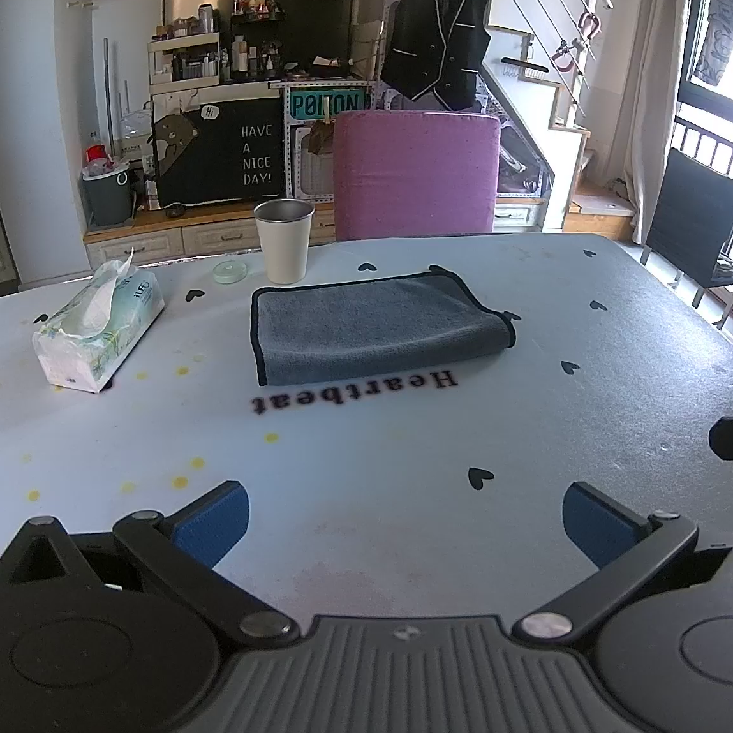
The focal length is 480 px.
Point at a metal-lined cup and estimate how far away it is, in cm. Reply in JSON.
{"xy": [284, 221], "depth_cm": 58.0}
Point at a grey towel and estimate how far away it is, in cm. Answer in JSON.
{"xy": [405, 322], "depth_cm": 58.6}
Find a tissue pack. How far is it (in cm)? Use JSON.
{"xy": [82, 345], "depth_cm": 42.6}
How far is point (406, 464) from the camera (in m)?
0.43
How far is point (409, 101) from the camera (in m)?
1.90
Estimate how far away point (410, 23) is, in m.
1.62
